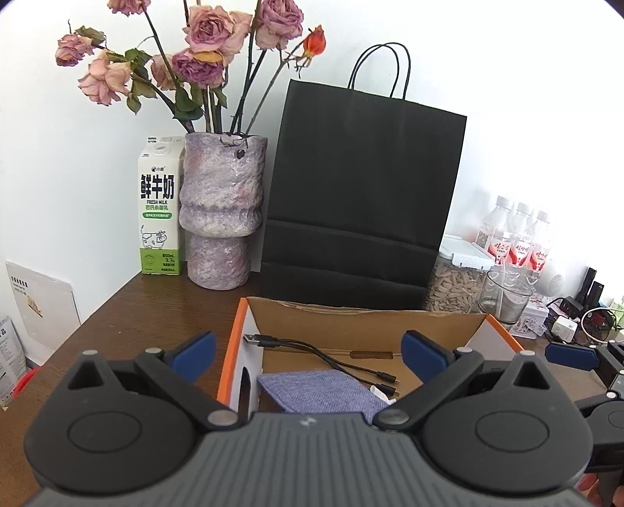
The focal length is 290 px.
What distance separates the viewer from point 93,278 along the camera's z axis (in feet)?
1.963

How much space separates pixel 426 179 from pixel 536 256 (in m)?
0.336

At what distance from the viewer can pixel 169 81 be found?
0.344 metres

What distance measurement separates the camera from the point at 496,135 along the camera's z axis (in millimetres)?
434

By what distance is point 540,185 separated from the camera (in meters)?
0.459

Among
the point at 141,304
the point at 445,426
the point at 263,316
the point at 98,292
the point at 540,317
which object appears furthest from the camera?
the point at 98,292

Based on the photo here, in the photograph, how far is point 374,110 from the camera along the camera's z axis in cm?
35.2

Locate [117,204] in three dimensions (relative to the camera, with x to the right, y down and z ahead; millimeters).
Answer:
(-414, -122, 521)

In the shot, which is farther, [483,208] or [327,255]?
[483,208]

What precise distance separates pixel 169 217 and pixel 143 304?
0.147 meters

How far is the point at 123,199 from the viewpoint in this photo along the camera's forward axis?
51.7cm

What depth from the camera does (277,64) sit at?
410mm

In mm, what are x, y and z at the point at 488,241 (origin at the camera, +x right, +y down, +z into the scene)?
(328, -35, 462)

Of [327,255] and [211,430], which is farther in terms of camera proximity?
[327,255]

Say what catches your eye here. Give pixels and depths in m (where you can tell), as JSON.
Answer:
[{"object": "open cardboard box", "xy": [362, 316], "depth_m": 0.334}, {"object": "black paper bag", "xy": [362, 195], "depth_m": 0.391}, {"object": "black USB cable", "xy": [312, 349]}, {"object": "purple cloth pouch", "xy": [323, 394], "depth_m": 0.236}, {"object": "milk carton", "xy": [158, 211], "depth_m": 0.425}]

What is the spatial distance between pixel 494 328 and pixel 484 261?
120mm

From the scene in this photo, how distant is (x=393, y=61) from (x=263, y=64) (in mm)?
223

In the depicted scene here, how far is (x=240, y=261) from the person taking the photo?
461 millimetres
